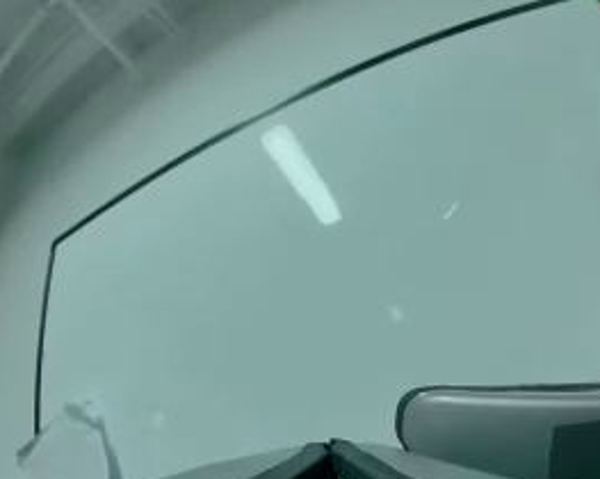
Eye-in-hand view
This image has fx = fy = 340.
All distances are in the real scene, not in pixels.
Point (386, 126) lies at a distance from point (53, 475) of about 74 cm.
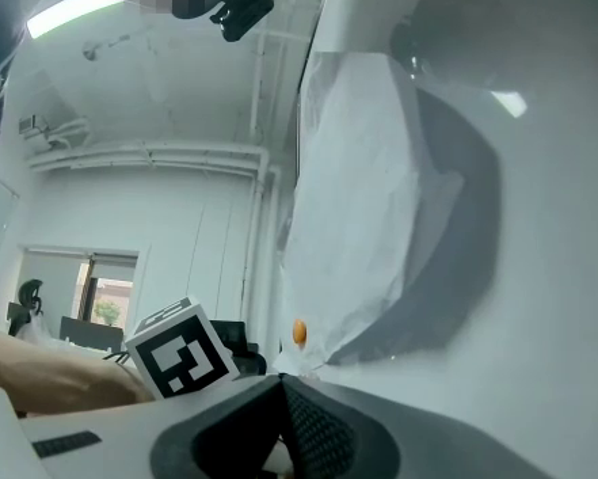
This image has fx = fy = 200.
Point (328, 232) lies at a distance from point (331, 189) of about 3 cm.
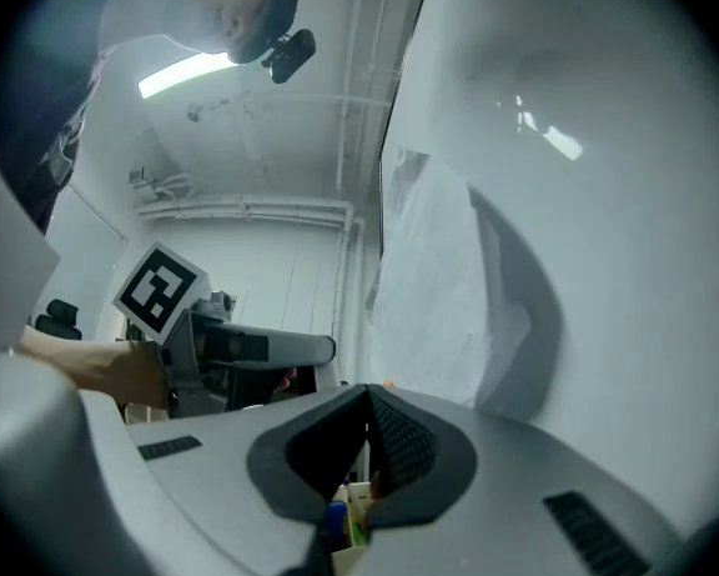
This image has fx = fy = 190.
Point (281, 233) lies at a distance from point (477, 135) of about 253 cm.
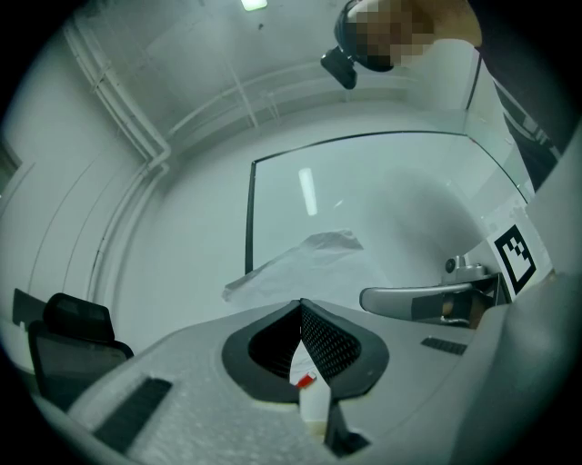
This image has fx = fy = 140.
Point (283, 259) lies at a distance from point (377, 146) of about 48 cm.
